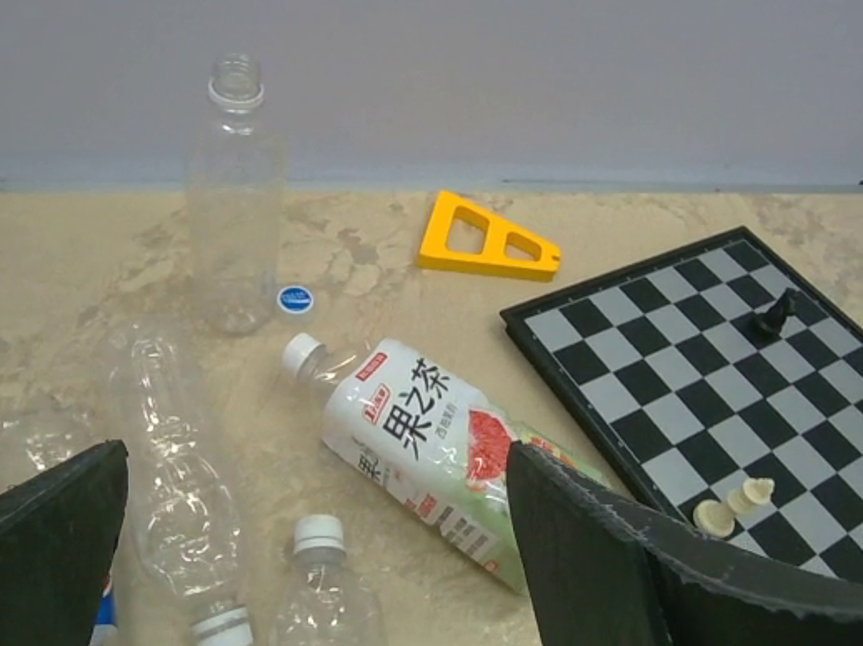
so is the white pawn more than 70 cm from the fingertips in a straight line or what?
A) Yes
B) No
B)
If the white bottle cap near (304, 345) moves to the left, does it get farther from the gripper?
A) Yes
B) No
A)
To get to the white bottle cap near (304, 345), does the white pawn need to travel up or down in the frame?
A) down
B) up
B)
